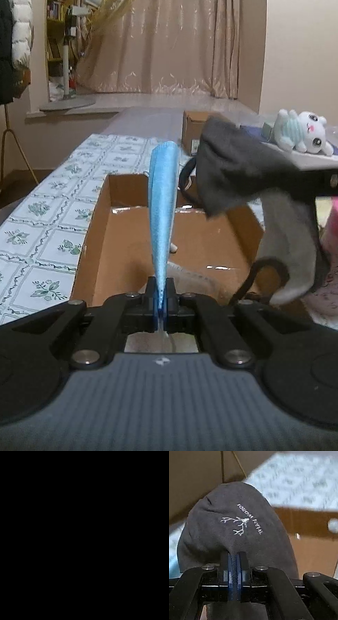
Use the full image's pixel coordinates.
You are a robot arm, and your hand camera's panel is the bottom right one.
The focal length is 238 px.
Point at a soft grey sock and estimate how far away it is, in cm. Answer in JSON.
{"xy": [233, 528], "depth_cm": 15.7}
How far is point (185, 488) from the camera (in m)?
1.67
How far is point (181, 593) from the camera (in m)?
0.07
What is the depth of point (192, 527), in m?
0.17
